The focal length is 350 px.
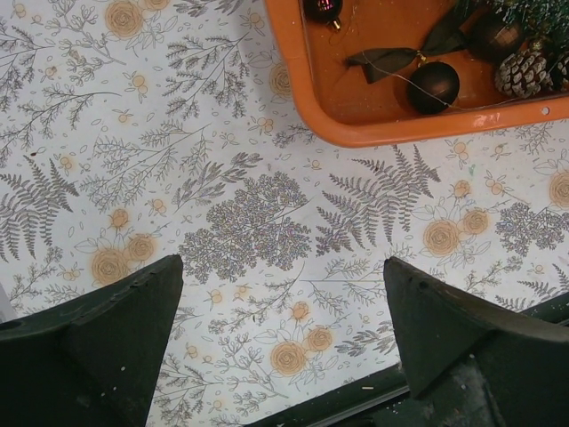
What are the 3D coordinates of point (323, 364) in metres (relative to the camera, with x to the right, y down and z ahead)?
(0.042, 0.165, 0.387)

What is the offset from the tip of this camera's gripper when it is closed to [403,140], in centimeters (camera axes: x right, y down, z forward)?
(9.2, -7.7, 11.6)

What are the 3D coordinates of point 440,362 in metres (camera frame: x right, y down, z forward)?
(0.042, 0.040, 0.093)

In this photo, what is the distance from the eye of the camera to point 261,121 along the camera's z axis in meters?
0.37

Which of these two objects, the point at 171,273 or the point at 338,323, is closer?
the point at 171,273

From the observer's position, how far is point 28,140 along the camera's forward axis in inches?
14.43

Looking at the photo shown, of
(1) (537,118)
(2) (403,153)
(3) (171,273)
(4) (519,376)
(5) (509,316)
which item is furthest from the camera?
(2) (403,153)

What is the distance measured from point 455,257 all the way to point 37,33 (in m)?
0.51

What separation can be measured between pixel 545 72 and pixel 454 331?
349 millimetres

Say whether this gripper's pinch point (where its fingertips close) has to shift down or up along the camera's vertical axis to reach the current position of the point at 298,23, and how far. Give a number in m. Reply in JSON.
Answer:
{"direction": "up", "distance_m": 0.162}

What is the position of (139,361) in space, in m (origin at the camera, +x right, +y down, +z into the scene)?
(-0.045, 0.044, 0.106)

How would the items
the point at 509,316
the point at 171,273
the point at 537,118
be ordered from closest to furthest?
the point at 509,316 → the point at 171,273 → the point at 537,118

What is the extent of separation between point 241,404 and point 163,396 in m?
0.09

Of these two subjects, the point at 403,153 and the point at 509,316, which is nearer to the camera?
the point at 509,316

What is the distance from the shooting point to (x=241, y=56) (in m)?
0.36

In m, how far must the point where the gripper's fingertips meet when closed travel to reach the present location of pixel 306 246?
0.23

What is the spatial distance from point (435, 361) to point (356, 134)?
7.70 inches

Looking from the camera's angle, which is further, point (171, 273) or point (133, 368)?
point (171, 273)

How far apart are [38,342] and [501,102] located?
41.8 cm

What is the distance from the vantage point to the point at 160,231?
1.230 ft

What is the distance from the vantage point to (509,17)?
12.16 inches

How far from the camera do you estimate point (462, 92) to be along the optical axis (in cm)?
35.6

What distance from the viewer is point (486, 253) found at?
37.9 centimetres

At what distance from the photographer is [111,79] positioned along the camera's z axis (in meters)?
0.36

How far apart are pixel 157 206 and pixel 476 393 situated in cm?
35.1

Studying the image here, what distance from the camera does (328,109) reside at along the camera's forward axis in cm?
35.9

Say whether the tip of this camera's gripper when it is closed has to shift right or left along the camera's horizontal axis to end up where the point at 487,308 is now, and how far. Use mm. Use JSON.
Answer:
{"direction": "right", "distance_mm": 54}
